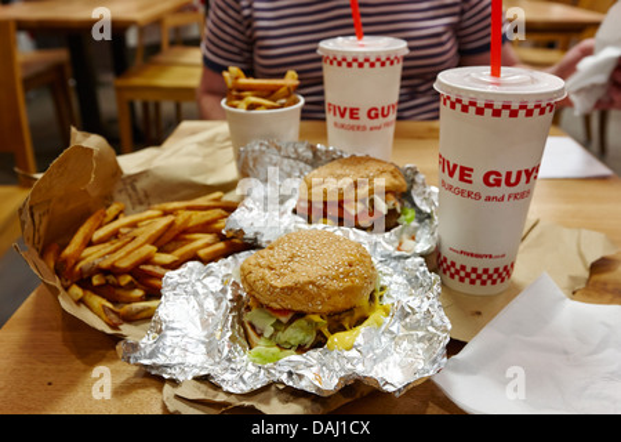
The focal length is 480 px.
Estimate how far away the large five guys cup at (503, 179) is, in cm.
35.3
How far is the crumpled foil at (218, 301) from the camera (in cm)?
32.7
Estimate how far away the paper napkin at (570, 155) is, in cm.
61.9
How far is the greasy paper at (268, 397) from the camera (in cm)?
29.8
